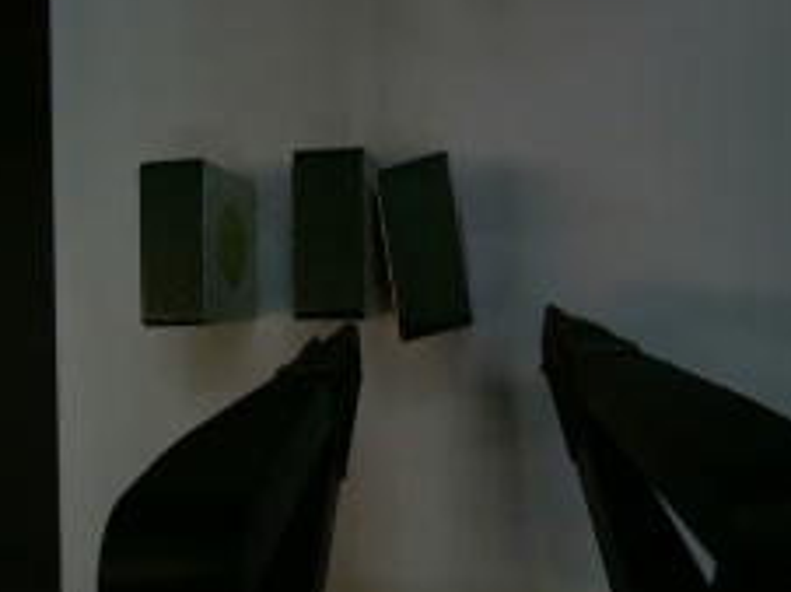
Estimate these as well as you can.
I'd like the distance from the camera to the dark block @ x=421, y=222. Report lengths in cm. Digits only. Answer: 14.7
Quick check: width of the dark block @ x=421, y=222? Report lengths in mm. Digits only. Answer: 19
